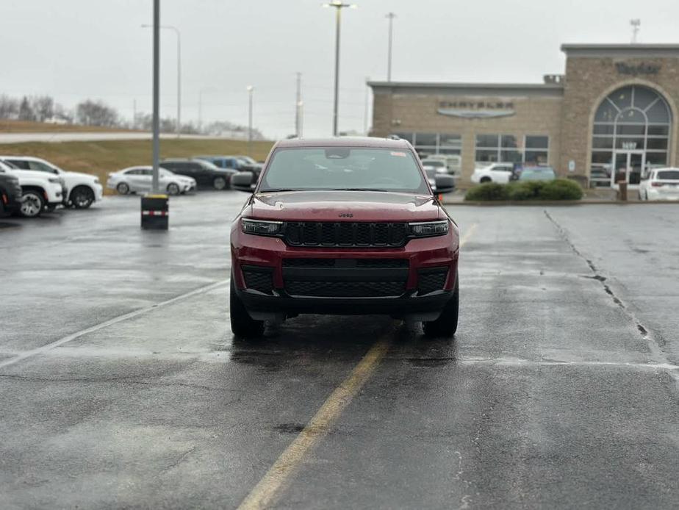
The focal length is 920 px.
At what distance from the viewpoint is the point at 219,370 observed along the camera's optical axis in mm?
7043

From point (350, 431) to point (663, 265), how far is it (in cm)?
1072

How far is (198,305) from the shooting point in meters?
10.4

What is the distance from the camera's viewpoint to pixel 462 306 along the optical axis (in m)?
10.4

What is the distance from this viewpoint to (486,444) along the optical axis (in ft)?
16.9

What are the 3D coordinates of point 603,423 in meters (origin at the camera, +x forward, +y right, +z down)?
(5.61, 1.62, 1.03)

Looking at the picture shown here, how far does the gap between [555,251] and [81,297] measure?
373 inches

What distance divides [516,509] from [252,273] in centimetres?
379

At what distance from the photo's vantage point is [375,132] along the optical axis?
2301 inches

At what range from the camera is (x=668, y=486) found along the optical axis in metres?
4.51

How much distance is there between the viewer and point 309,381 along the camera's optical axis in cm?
664

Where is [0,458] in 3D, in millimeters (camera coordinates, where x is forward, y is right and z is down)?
(4871, -1801, 1079)

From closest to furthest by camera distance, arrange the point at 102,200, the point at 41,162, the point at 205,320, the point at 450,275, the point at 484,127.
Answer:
the point at 450,275 → the point at 205,320 → the point at 41,162 → the point at 102,200 → the point at 484,127

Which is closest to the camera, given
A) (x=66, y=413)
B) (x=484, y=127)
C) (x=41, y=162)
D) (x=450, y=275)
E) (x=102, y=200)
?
(x=66, y=413)

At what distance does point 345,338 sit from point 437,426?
2895mm

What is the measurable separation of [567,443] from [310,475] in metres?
1.55

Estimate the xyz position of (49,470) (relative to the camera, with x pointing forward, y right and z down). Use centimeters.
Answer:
(468, -148, 110)

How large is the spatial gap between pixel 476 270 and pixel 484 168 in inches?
1626

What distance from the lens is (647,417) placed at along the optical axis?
5.73 meters

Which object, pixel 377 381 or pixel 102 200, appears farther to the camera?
pixel 102 200

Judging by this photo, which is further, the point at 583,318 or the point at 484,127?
the point at 484,127

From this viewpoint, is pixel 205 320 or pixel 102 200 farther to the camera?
pixel 102 200

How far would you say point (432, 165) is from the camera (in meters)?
51.9
